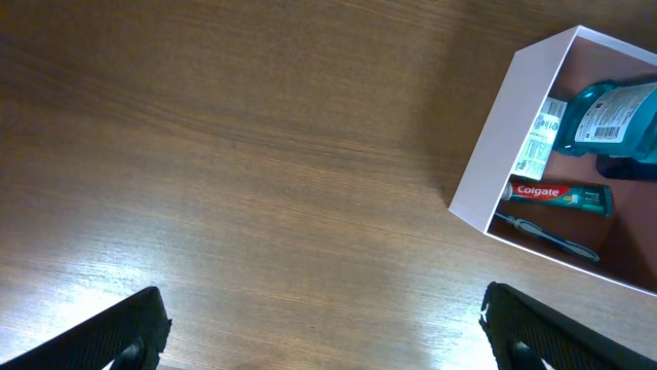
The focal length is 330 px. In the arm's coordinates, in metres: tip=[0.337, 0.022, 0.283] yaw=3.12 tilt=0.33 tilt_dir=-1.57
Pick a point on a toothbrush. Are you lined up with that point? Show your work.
Toothbrush: pixel (524, 225)
Where the gripper would land: (331, 182)
Gap right in the picture ≈ 0.224 m
Gap up in the picture ≈ -0.048 m
Picture right, in the arm's axes = (cos(yaw), sin(yaw)) = (cos(3.12), sin(3.12)) = (-1.000, 0.022)
Picture up, in the arm's axes = (-sin(yaw), cos(yaw)) = (-0.022, -1.000)
Move = gap right × picture right + gap up × picture up = 0.224 × (-1.000, 0.022) + (-0.048) × (-0.022, -1.000) = (-0.223, 0.053) m
Goal = tip + move = (0.337, 0.022) + (-0.223, 0.053) = (0.114, 0.075) m
Length of the move = √((-0.223)² + 0.053²) = 0.229 m
Lined up (within 0.02 m)? 0.229 ≥ 0.02, so no
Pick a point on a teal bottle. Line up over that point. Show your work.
Teal bottle: pixel (608, 127)
Where the gripper would land: (331, 182)
Gap right in the picture ≈ 0.249 m
Gap up in the picture ≈ 0.061 m
Picture right, in the arm's axes = (cos(yaw), sin(yaw)) = (cos(3.12), sin(3.12)) = (-1.000, 0.022)
Picture up, in the arm's axes = (-sin(yaw), cos(yaw)) = (-0.022, -1.000)
Move = gap right × picture right + gap up × picture up = 0.249 × (-1.000, 0.022) + 0.061 × (-0.022, -1.000) = (-0.250, -0.056) m
Goal = tip + move = (0.337, 0.022) + (-0.250, -0.056) = (0.087, -0.034) m
Length of the move = √((-0.250)² + (-0.056)²) = 0.256 m
Lined up to begin with (within 0.02 m)? 0.256 ≥ 0.02, so no
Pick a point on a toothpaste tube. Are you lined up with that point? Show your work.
Toothpaste tube: pixel (587, 198)
Where the gripper would land: (331, 182)
Gap right in the picture ≈ 0.291 m
Gap up in the picture ≈ -0.015 m
Picture right, in the arm's axes = (cos(yaw), sin(yaw)) = (cos(3.12), sin(3.12)) = (-1.000, 0.022)
Picture up, in the arm's axes = (-sin(yaw), cos(yaw)) = (-0.022, -1.000)
Move = gap right × picture right + gap up × picture up = 0.291 × (-1.000, 0.022) + (-0.015) × (-0.022, -1.000) = (-0.291, 0.021) m
Goal = tip + move = (0.337, 0.022) + (-0.291, 0.021) = (0.046, 0.043) m
Length of the move = √((-0.291)² + 0.021²) = 0.292 m
Lined up (within 0.02 m)? 0.292 ≥ 0.02, so no
